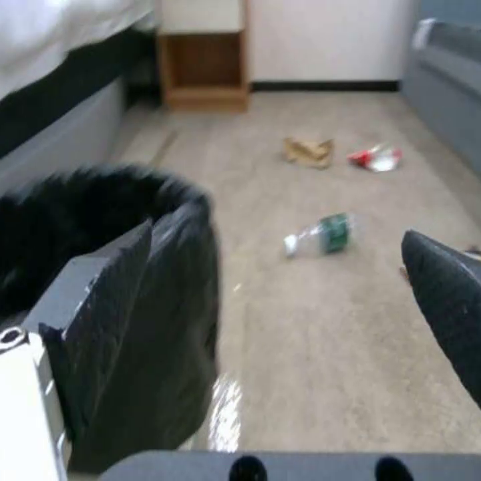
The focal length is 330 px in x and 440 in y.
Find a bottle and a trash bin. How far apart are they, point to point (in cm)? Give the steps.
Bottle: pixel (330, 234), depth ≈ 75.4 cm
Trash bin: pixel (145, 399), depth ≈ 30.5 cm
Difference across the image ≈ 30.8 cm
Depth difference = 75.4 − 30.5 = 44.9 cm
Total distance = √(difference across the image² + depth difference²) = √(30.8² + 44.9²) = 54.4 cm
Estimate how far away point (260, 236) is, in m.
0.84
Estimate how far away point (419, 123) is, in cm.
144.4
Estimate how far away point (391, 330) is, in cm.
61.5
